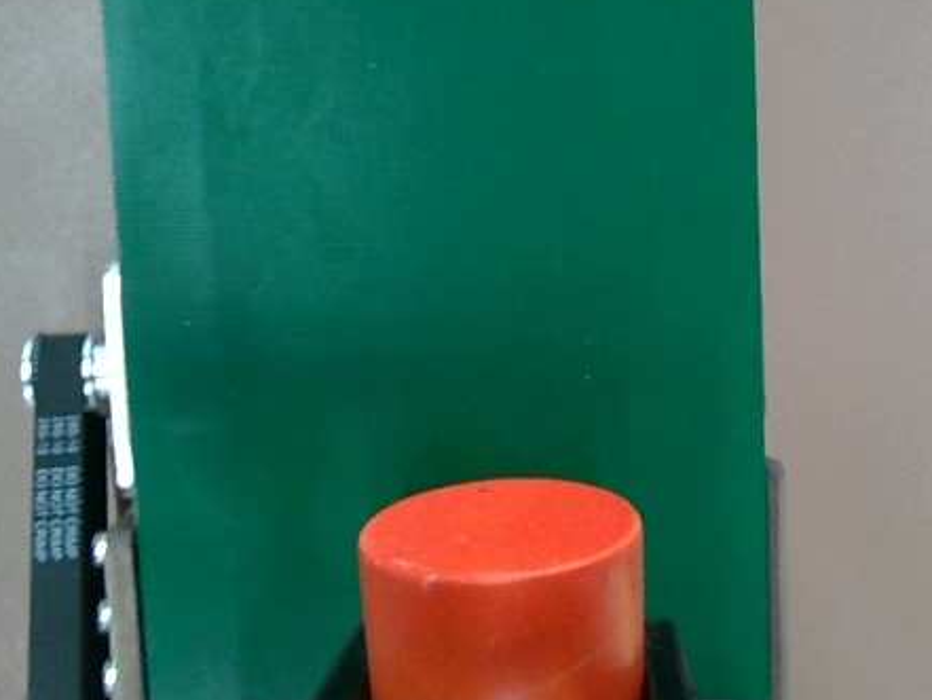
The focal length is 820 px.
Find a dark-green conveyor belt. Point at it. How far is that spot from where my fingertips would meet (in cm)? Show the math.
Where the fingertips would meet: pixel (517, 663), depth ≈ 16.4 cm
Dark-green conveyor belt: pixel (415, 155), depth ≈ 18.5 cm
Forward = object depth - fingertip depth = 18.5 - 16.4 = 2.1 cm
Right of the fingertips ≈ -2.4 cm
Down from the fingertips ≈ -10.7 cm
Straight-line distance = √(forward² + right² + down²) = √(2.1² + (-2.4)² + (-10.7)²) = 11.2 cm
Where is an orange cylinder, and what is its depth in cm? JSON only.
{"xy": [499, 610], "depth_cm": 11.4}
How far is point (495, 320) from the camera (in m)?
0.192
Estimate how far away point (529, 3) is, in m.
0.191
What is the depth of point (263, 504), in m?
0.180
